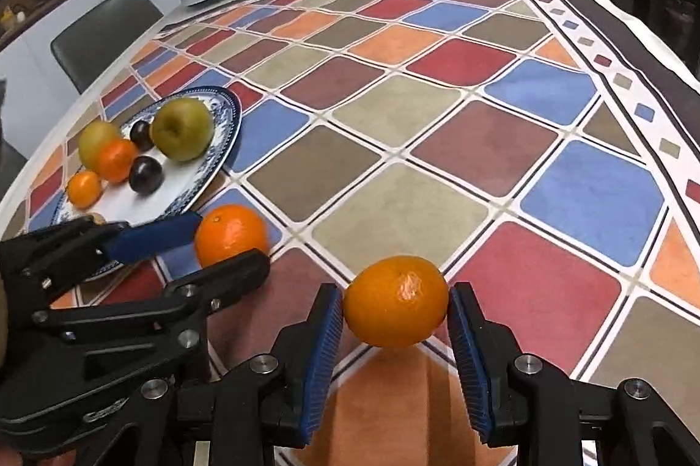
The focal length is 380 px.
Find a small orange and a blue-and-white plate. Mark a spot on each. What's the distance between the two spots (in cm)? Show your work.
Small orange: pixel (394, 305), depth ≈ 10.6 cm
Blue-and-white plate: pixel (186, 181), depth ≈ 24.0 cm
Difference across the image ≈ 15.4 cm
Depth difference = 24.0 - 10.6 = 13.4 cm
Total distance = sqrt(difference across the image^2 + depth difference^2) = sqrt(15.4^2 + 13.4^2) = 20.4 cm
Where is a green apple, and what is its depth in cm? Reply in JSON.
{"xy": [183, 126], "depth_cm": 23.4}
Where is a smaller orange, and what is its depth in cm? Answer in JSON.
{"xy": [115, 159], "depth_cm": 24.6}
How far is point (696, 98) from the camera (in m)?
0.210
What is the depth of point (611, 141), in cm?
19.9
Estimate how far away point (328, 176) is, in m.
0.221
